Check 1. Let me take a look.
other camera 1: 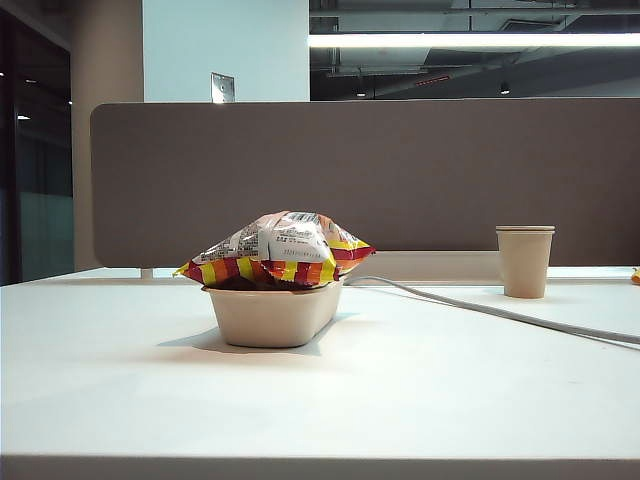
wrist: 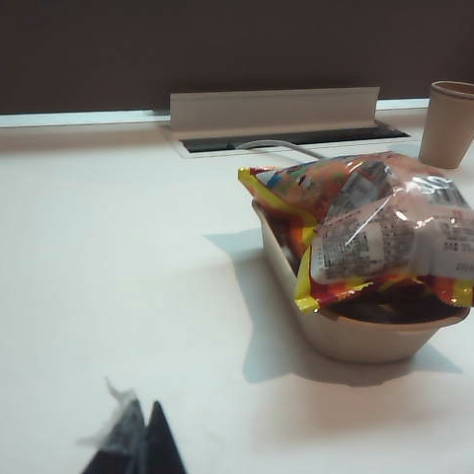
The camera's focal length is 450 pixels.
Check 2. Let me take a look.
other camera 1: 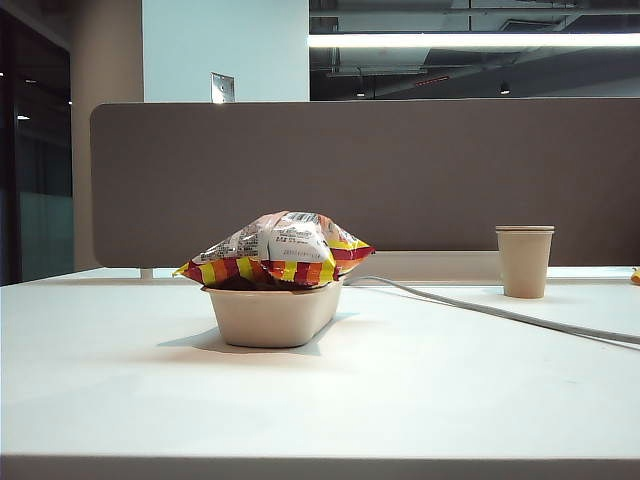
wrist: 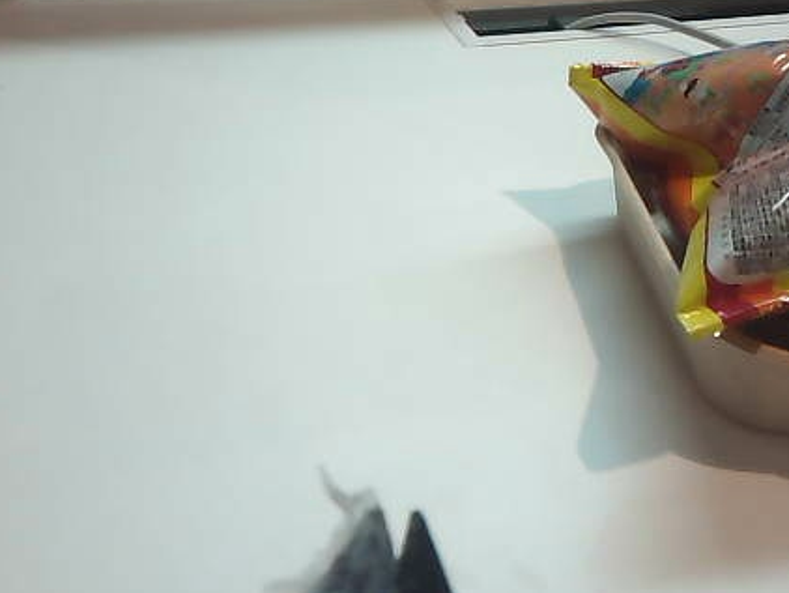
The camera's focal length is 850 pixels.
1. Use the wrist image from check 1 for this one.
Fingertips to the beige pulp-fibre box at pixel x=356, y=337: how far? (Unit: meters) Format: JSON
{"answer_m": 0.211}
